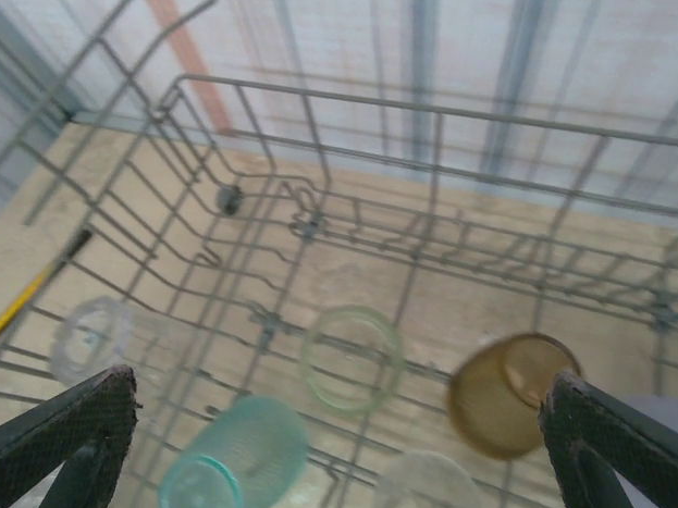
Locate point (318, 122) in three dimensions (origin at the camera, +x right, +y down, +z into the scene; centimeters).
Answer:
(-2.4, -15.2, 49.3)

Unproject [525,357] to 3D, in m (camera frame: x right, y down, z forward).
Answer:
(0.110, 0.061, 0.255)

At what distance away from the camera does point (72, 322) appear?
1.045 ft

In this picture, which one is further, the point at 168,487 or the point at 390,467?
the point at 390,467

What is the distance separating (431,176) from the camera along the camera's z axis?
0.49 metres

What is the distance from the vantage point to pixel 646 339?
1.184 feet

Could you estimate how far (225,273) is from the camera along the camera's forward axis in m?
0.46

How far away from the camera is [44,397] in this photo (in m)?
0.43

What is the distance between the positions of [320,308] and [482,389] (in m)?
0.19

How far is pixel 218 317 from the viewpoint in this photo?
16.98 inches

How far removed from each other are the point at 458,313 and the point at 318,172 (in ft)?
0.76

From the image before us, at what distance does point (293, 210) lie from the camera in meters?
0.48

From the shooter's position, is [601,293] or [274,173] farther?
[274,173]

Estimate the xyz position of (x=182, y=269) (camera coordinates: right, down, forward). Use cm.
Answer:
(-17.5, 1.7, 47.5)

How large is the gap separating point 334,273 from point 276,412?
16.4 centimetres

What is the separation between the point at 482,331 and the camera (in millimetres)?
390

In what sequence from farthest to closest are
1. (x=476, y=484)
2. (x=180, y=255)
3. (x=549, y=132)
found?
(x=180, y=255) > (x=549, y=132) > (x=476, y=484)

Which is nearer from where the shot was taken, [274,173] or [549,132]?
[549,132]

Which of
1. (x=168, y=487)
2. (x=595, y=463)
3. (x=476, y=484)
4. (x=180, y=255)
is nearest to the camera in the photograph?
(x=595, y=463)

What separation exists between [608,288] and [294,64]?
37.0 centimetres

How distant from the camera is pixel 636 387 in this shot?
34.9cm

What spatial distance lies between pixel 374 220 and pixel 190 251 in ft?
0.69

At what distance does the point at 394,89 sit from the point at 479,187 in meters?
0.14
